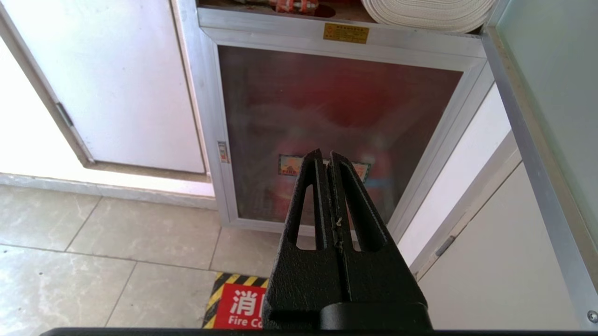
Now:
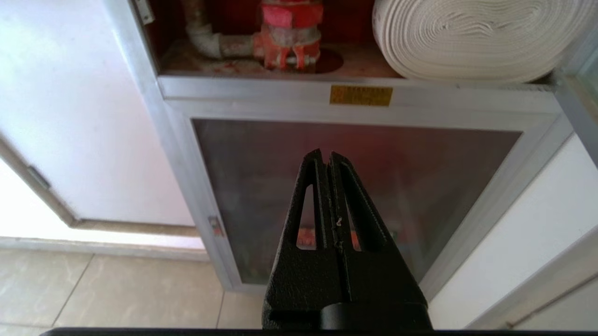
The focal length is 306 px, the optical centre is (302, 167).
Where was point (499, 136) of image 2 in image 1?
[446, 73]
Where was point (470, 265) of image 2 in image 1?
[428, 200]
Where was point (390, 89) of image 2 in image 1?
[367, 30]
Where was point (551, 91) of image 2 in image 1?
[480, 38]
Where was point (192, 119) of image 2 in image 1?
[219, 46]
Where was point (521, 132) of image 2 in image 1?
[462, 72]
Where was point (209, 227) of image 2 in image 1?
[217, 152]
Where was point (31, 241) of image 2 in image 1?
[45, 179]
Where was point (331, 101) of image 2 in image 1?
[324, 37]
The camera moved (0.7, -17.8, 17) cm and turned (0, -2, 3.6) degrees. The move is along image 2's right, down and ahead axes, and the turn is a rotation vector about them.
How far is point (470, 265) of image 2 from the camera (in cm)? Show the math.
Match in image 1: (428, 200)
Lens distortion: small
Corrected for the turn = (428, 200) rotated by (0, 2, -3.6) degrees = (443, 192)
Disparity in y = 192 − 265 = -73 px
Pixels from centre = 192 − 167 = 25 px
Depth = (focal length × move down − pixels from centre × move ahead) ÷ disparity = (306 × (-17.8) − 25 × 17) ÷ (-73) = (-5446.8 − 425) ÷ (-73) = -5871.8 ÷ (-73) = 80.4 cm
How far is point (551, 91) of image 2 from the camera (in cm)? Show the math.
Match in image 1: (480, 38)
Lens distortion: small
Corrected for the turn = (480, 38) rotated by (0, 2, -3.6) degrees = (486, 24)
Disparity in y = 24 − 91 = -67 px
Pixels from centre = 24 − 167 = -143 px
Depth = (focal length × move down − pixels from centre × move ahead) ÷ disparity = (306 × (-17.8) − (-143) × 17) ÷ (-67) = (-5446.8 − (-2431)) ÷ (-67) = -3015.8 ÷ (-67) = 45.0 cm
